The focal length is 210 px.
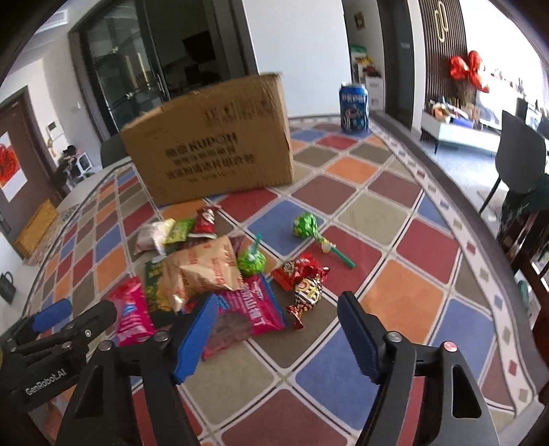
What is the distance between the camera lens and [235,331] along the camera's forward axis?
0.499 feet

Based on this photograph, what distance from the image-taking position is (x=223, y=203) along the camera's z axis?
292mm

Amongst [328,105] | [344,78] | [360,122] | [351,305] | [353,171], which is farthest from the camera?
[328,105]

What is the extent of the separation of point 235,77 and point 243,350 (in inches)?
66.47

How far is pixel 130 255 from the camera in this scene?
0.255m

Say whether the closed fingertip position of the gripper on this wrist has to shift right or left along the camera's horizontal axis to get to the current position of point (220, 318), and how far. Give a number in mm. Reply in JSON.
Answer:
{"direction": "left", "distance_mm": 48}

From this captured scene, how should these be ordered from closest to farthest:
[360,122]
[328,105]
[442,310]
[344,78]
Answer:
[442,310], [360,122], [344,78], [328,105]

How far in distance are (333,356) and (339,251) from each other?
0.103m

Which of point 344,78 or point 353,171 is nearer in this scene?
point 353,171

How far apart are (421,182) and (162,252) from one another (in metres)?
0.375

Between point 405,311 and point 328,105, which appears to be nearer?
point 405,311

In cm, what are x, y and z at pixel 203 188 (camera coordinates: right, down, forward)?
(-10.8, -7.1, 29.3)

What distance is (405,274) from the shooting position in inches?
6.73

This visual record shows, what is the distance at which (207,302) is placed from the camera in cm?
9.8

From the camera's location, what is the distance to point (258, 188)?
30.2 cm

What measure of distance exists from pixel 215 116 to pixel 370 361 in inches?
10.32

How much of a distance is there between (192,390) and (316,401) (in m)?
0.099

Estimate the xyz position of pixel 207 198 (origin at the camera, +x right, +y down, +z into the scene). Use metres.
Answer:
(-0.108, -0.058, 0.308)

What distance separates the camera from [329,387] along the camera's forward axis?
12.0 cm

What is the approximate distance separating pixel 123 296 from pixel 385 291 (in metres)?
0.248

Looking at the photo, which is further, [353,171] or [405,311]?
[353,171]

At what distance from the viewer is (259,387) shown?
129 millimetres

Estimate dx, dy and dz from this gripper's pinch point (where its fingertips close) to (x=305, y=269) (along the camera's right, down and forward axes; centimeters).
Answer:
(2.3, -0.8, 5.2)

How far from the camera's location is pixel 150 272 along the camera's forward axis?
20.7 cm

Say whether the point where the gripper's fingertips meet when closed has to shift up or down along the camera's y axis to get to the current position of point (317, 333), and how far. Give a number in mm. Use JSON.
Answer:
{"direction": "down", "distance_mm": 40}

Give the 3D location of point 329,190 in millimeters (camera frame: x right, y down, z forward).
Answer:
(70, -61, 272)

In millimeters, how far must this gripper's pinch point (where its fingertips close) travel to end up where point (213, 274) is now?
70
